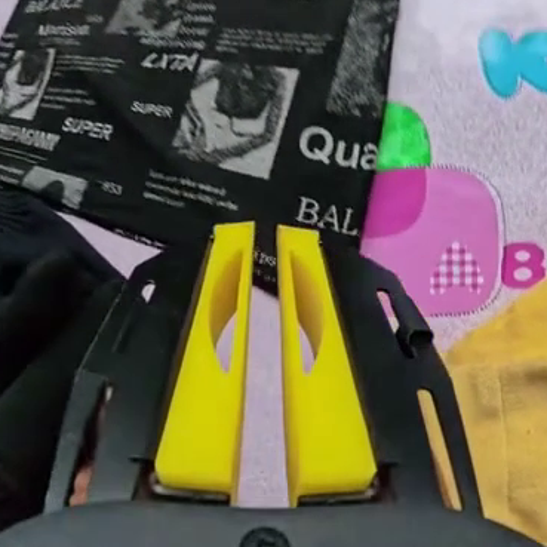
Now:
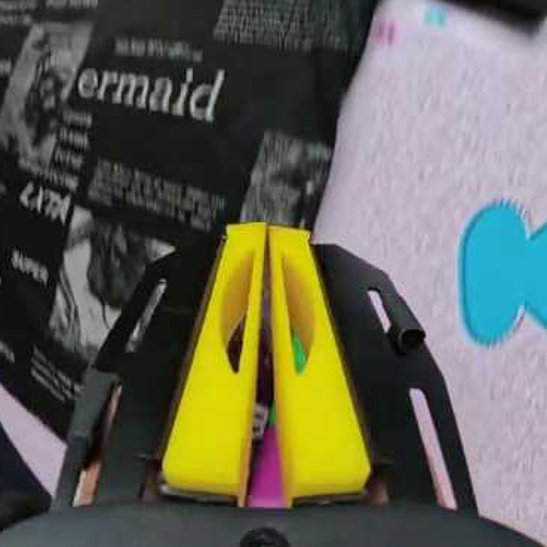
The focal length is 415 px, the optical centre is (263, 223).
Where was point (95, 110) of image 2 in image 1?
[218, 0]
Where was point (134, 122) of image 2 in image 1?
[254, 3]
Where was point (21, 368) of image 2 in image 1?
[131, 195]
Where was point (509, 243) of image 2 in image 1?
[504, 46]
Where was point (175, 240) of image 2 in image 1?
[295, 66]
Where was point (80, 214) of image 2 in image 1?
[208, 62]
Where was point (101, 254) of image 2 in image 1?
[229, 84]
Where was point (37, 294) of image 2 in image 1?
[159, 126]
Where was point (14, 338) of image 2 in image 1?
[122, 175]
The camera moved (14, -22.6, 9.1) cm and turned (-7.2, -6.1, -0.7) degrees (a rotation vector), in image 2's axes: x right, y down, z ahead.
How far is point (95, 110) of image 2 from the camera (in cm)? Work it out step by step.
Same point in image 1: (218, 0)
Lens distortion: too large to triangulate
Depth ≈ 32.8 cm
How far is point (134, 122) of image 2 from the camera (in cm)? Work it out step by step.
Same point in image 1: (254, 3)
Lens distortion: too large to triangulate
Depth ≈ 31.0 cm
